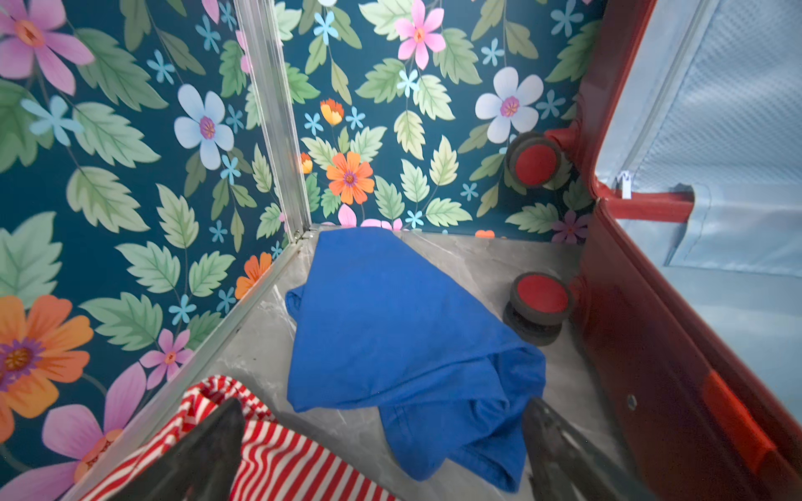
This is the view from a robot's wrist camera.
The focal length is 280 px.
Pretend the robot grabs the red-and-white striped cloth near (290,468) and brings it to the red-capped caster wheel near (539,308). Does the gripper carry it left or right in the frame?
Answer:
right
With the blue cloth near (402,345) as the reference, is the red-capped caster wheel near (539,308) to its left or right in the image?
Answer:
right
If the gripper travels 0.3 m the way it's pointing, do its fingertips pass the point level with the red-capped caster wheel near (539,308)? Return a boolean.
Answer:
True
